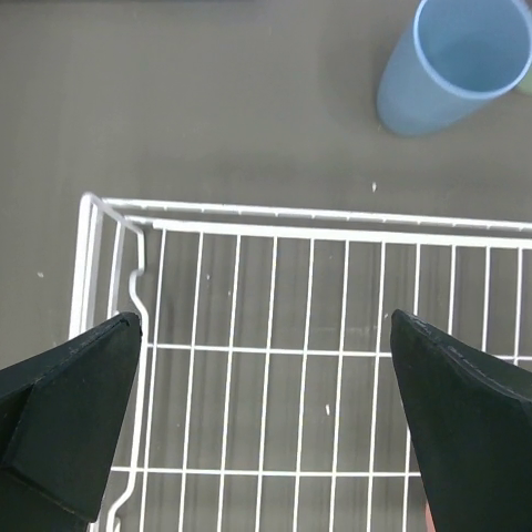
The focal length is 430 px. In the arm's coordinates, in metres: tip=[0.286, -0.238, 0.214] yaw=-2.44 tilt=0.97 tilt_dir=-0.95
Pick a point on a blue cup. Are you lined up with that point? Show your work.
Blue cup: pixel (466, 52)
Spot straight below the gripper: (236, 313)
Error right in the image ≈ 0.162 m
Error up in the image ≈ 0.187 m
Image right, in the arm's axes = (cos(yaw), sin(yaw)) = (cos(-2.44), sin(-2.44)) = (-0.764, -0.645)
Image up, in the arm's axes = (-sin(yaw), cos(yaw)) = (0.645, -0.764)
Move = error right × image right + error up × image up = 0.162 × (-0.764, -0.645) + 0.187 × (0.645, -0.764) = (-0.003, -0.247) m
New position = tip + move = (0.286, -0.238) + (-0.003, -0.247) = (0.283, -0.485) m
Distance to move = √((-0.003)² + (-0.247)²) = 0.247 m
Lined up (within 0.02 m)? 0.247 ≥ 0.02, so no
